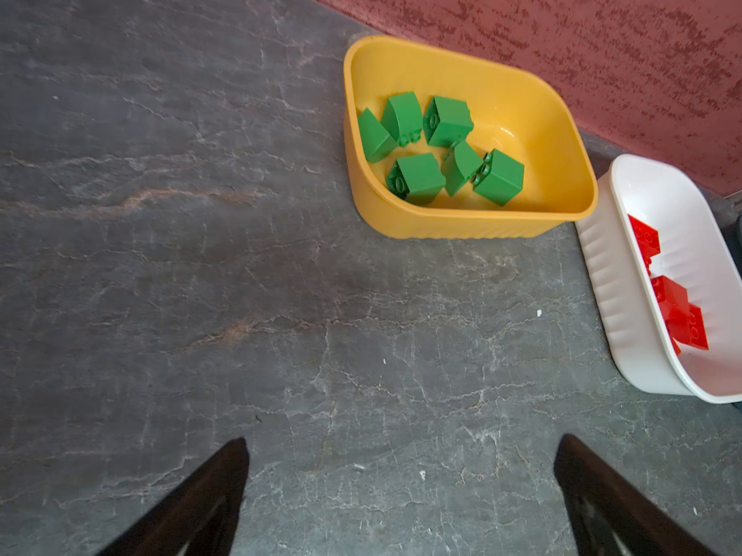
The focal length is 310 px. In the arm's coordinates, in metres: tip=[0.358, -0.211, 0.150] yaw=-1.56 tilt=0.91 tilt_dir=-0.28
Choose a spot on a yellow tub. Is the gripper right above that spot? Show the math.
Yellow tub: pixel (524, 124)
Spot straight below the gripper: (326, 433)
Offset right in the picture ≈ 0.196 m
Offset up in the picture ≈ 0.304 m
Picture right, in the arm's axes = (cos(yaw), sin(yaw)) = (cos(-1.56), sin(-1.56)) = (0.011, -1.000)
Picture up, in the arm's axes = (-sin(yaw), cos(yaw)) = (1.000, 0.011)
Move = offset right * picture right + offset up * picture up = 0.196 * (0.011, -1.000) + 0.304 * (1.000, 0.011) = (0.306, -0.193) m
New position = tip + move = (0.358, -0.211) + (0.306, -0.193) = (0.664, -0.404) m
Length of the move = sqrt(0.306^2 + (-0.193)^2) = 0.362 m
Lined up (within 0.02 m)? 0.362 >= 0.02, so no
